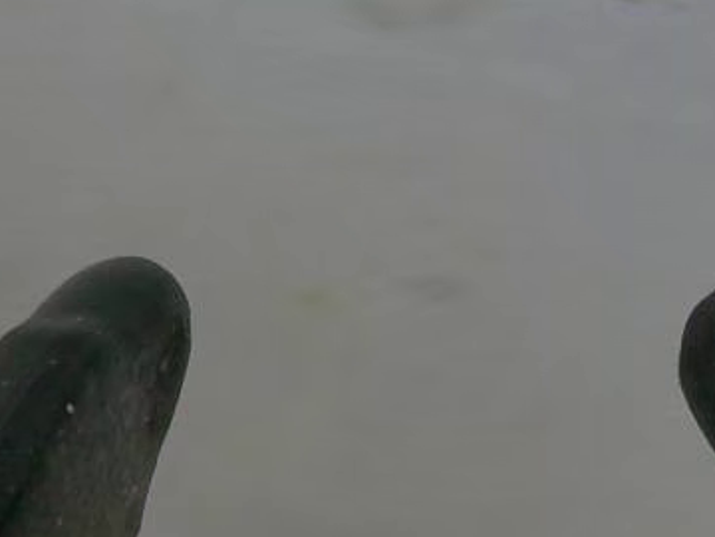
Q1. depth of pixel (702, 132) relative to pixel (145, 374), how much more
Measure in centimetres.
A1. 28 cm

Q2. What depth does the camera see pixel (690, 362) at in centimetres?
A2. 10 cm

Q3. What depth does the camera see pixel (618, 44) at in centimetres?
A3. 36 cm

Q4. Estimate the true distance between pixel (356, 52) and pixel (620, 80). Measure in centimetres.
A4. 13 cm

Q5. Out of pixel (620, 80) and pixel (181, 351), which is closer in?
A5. Pixel (181, 351)

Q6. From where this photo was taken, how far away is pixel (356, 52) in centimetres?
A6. 39 cm

